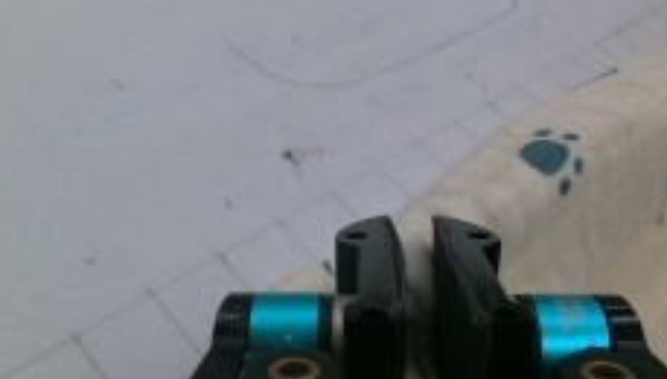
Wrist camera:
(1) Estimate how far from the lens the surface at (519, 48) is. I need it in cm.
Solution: 25.9
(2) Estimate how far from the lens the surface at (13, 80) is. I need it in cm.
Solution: 18.9
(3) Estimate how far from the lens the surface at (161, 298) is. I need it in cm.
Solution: 15.0
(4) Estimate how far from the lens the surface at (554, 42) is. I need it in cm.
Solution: 26.9
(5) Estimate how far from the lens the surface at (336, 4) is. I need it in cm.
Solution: 25.3
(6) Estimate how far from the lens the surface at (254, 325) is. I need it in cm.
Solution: 7.8
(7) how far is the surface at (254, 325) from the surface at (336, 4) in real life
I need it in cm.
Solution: 19.6
